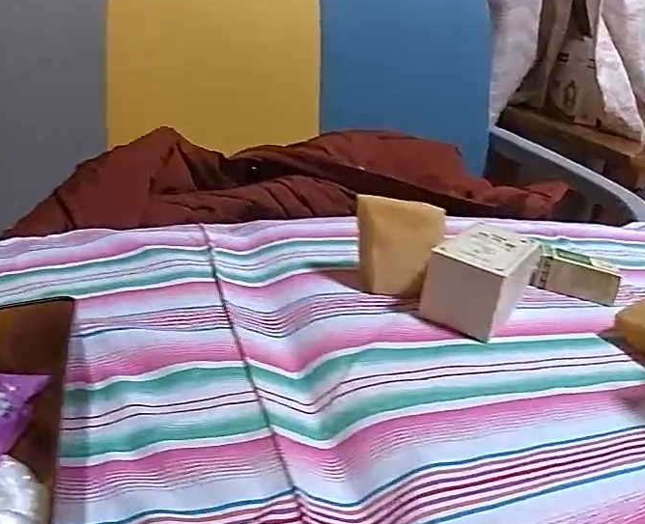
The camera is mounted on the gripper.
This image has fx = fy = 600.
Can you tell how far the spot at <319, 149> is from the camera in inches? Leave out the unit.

28.8

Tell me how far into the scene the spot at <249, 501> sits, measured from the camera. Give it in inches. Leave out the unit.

9.1

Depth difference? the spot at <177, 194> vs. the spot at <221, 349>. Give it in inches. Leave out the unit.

13.1

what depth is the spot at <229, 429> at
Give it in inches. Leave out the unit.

10.8

